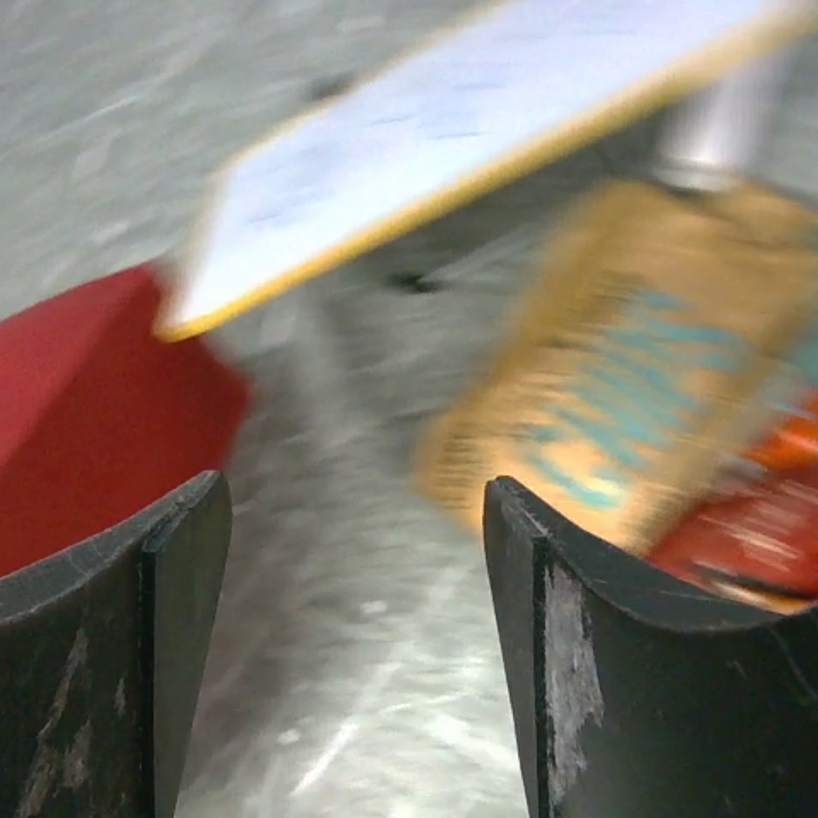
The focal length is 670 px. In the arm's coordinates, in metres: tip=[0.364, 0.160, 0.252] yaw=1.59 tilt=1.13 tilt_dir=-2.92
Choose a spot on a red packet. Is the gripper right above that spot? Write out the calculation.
Red packet: pixel (4, 450)
Spot straight below the gripper: (547, 520)
Offset right in the image ≈ -0.195 m
Offset up in the image ≈ 0.023 m
Image right, in the arm's axes = (cos(yaw), sin(yaw)) = (cos(1.59), sin(1.59)) = (-0.019, 1.000)
Image up, in the arm's axes = (-sin(yaw), cos(yaw)) = (-1.000, -0.019)
Move = offset right · image right + offset up · image up = -0.195 · (-0.019, 1.000) + 0.023 · (-1.000, -0.019) = (-0.019, -0.195) m
Target = tip + move = (0.364, 0.160) + (-0.019, -0.195) = (0.345, -0.035) m
Distance to move = √((-0.019)² + (-0.195)²) = 0.196 m
Lined up (within 0.02 m)? 0.196 ≥ 0.02, so no
